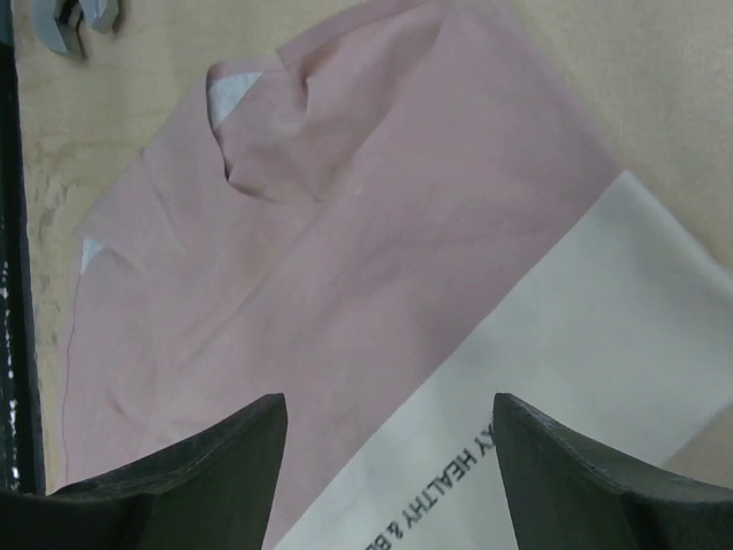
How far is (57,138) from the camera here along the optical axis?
0.314 meters

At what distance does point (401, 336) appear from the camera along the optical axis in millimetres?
205

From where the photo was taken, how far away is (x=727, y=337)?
15.4 cm

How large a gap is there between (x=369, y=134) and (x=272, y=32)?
0.259 ft

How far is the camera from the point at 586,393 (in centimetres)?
17.2

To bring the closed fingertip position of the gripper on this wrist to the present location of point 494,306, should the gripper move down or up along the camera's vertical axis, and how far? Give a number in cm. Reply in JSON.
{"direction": "up", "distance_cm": 2.6}

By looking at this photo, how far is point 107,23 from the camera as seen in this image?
288 millimetres

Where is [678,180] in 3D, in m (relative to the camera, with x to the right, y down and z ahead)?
(0.107, -0.032, 0.164)

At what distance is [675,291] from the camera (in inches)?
6.39

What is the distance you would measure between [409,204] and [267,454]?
4.68 inches

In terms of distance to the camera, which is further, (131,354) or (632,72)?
(131,354)

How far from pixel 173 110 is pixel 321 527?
0.729 ft

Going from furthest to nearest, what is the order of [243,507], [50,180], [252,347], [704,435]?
[50,180], [252,347], [704,435], [243,507]

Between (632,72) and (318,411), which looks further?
(318,411)

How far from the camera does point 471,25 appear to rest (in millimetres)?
201

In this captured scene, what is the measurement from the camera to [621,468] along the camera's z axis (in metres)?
0.082

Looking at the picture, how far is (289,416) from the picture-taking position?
0.746 ft

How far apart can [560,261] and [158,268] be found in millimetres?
202

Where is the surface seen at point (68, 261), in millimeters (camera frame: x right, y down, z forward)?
(-177, -8, 303)

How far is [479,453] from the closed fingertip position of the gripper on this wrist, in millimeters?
64

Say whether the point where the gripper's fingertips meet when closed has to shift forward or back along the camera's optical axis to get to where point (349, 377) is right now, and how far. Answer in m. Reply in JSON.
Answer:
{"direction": "forward", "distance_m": 0.069}

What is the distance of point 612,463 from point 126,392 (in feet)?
0.847

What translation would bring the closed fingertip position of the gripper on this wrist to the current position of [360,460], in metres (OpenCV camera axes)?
(-0.008, 0.041, 0.064)

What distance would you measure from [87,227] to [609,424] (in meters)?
0.290

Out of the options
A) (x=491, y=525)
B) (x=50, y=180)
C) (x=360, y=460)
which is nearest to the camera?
(x=491, y=525)

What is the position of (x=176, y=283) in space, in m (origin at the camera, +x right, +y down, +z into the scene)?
(-0.098, 0.005, 0.262)

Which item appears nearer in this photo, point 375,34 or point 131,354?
point 375,34
